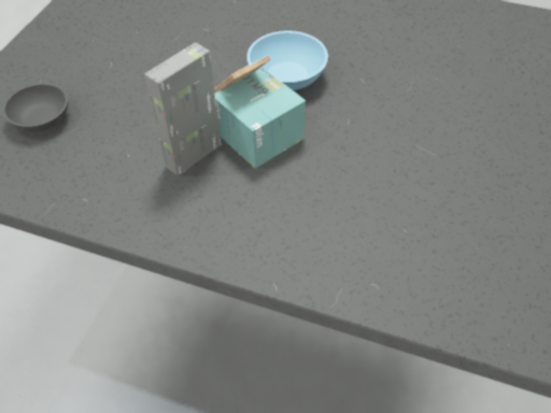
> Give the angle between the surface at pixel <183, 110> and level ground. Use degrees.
90 degrees
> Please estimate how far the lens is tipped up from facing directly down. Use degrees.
38 degrees
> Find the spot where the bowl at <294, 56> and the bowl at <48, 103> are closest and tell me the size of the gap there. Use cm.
27.2 centimeters
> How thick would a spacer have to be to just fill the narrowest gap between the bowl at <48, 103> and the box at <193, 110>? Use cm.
17.4 centimeters
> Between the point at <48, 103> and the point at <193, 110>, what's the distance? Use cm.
27.9 centimeters
